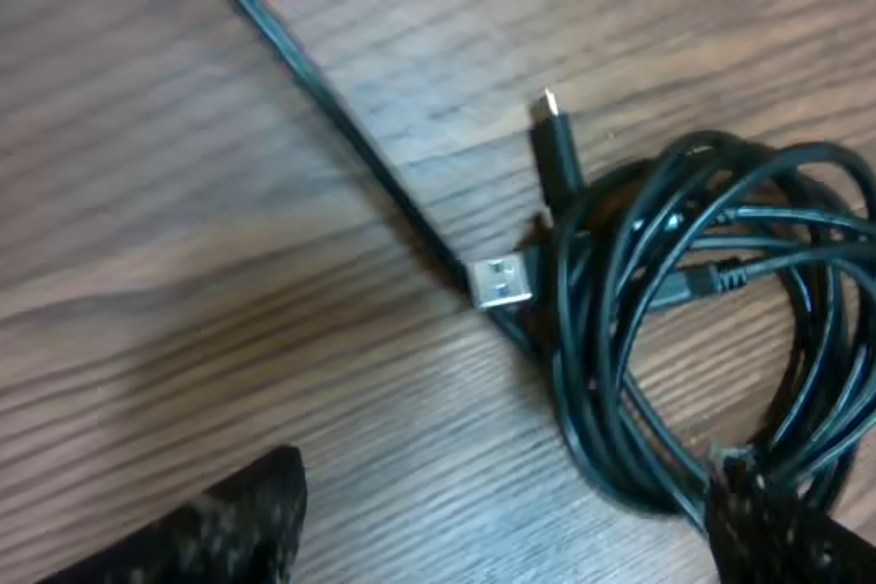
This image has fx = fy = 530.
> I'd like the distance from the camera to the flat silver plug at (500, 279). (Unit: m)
0.132 m.
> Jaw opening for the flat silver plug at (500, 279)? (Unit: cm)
1.4 cm.
